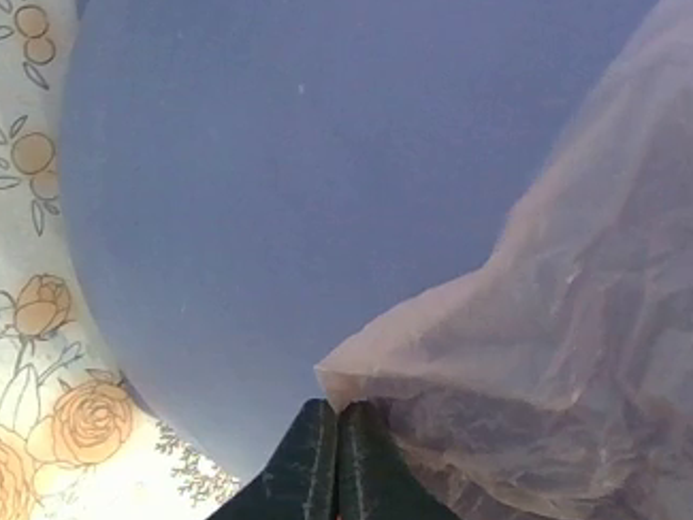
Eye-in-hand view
Operator: How far is point 431,231 from where the picture was taken?
Robot: ~13.2 cm
Operator: Report the depth value at point 182,459.
Robot: ~30.0 cm
Operator: Give the depth of point 293,444 relative to the camera.
Robot: ~12.0 cm
Operator: What's the z-distance of point 54,322 from the camera?
Robot: ~26.8 cm
Operator: What distance separates point 534,469 from the camera?
Robot: ~12.7 cm
